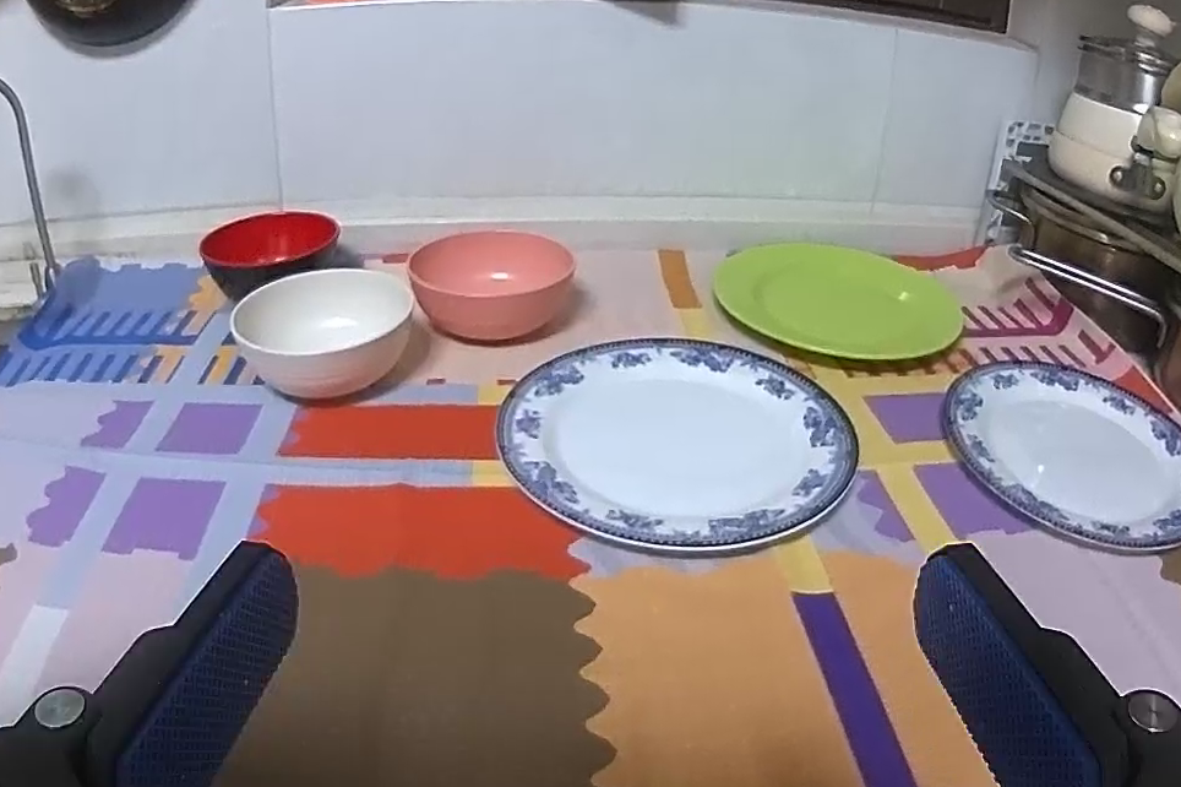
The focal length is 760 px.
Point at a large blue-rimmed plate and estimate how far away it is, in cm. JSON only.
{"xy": [665, 444], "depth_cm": 45.1}
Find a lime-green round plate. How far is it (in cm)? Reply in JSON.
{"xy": [828, 300], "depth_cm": 63.7}
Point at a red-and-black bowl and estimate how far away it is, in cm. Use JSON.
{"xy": [277, 234], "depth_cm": 60.8}
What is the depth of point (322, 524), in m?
0.37
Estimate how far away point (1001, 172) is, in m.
0.69
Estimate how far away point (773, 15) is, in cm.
62.8
